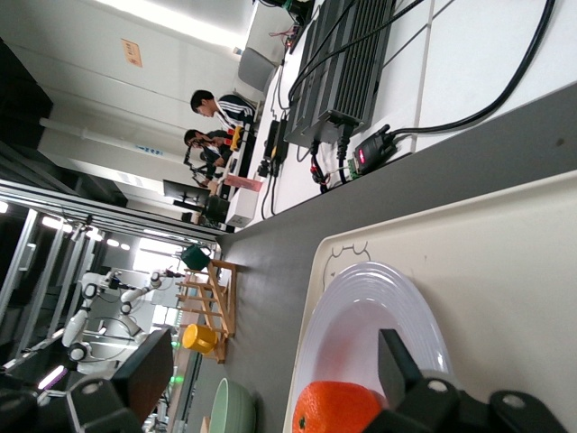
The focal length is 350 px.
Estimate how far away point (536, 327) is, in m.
0.173
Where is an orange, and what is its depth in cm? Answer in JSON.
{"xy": [338, 409], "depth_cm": 24.4}
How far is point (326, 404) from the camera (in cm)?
24.6
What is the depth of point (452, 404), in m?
0.096
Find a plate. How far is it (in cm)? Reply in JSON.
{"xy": [361, 308], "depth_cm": 30.2}
